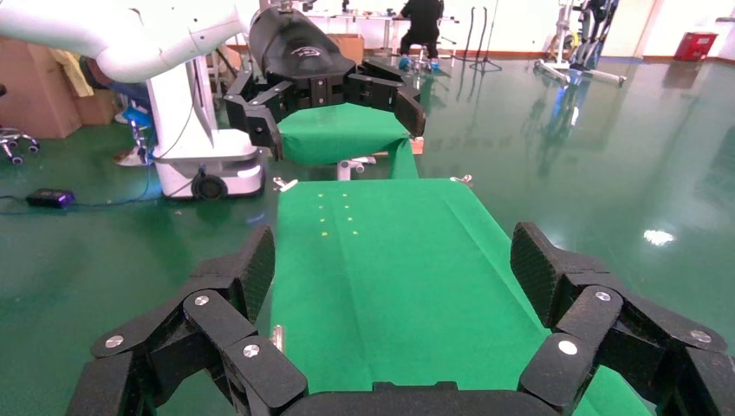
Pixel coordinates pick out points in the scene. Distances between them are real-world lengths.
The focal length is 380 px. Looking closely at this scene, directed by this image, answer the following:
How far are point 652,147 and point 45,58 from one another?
14.051ft

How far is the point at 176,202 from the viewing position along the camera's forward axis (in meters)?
1.985

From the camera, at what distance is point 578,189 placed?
222.2 cm

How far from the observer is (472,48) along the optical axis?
510.2 cm

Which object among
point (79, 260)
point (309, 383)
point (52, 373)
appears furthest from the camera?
point (79, 260)

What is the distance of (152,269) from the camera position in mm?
1551

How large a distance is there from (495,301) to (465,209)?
33.7 cm

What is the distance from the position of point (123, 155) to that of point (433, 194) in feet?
7.506

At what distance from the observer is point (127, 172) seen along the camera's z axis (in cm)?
226.4

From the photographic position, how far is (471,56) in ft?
16.877

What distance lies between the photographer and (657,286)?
1558mm

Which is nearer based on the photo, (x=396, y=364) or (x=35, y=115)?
(x=396, y=364)

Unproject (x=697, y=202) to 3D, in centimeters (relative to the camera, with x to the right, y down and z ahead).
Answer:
(184.4, -5.6, 210.9)

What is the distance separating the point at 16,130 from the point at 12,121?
65 mm

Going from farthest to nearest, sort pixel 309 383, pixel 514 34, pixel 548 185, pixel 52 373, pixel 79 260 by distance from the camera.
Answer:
pixel 514 34
pixel 548 185
pixel 79 260
pixel 52 373
pixel 309 383

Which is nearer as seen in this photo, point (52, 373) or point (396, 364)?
point (396, 364)

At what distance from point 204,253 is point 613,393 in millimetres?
1524

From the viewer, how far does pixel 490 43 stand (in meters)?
5.076

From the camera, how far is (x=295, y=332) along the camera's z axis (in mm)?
683

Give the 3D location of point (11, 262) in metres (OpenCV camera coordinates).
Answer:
(-1.522, 0.212, 1.592)

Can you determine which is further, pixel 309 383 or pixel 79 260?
pixel 79 260

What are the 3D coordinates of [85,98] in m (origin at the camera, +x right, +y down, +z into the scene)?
(-2.172, -0.870, 2.856)

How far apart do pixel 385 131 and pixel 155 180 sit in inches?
57.62
